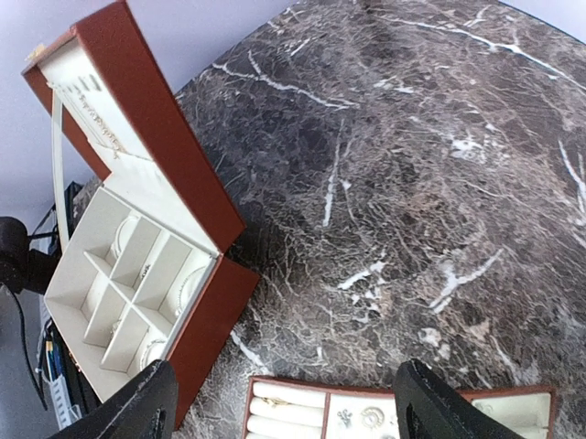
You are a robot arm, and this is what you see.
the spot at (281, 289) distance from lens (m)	0.255
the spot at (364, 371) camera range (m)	0.201
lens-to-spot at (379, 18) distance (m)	0.349
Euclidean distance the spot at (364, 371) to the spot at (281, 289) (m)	0.095
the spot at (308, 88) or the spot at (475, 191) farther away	spot at (308, 88)
